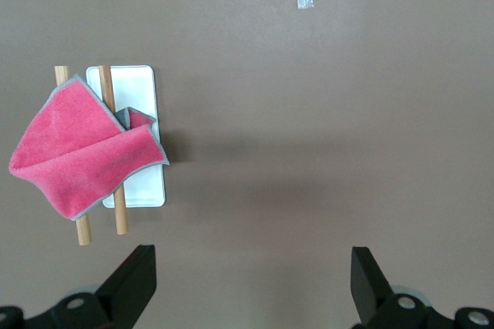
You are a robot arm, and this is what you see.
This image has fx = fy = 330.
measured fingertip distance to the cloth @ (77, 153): 13.5 inches
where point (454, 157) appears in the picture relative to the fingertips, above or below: above
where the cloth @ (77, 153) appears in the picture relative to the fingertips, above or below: above
